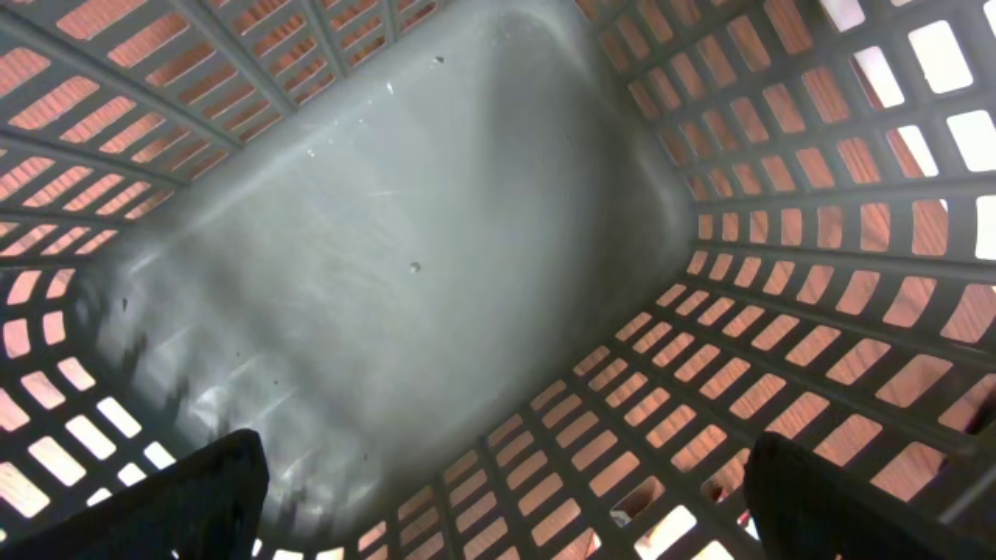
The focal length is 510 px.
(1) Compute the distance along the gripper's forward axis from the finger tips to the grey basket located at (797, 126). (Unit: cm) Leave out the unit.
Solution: 18.8
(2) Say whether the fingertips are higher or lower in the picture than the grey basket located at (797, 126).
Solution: lower
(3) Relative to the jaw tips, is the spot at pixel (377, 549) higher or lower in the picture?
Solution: lower
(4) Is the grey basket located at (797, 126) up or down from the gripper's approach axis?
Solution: up
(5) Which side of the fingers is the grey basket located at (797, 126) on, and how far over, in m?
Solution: 0.148 right
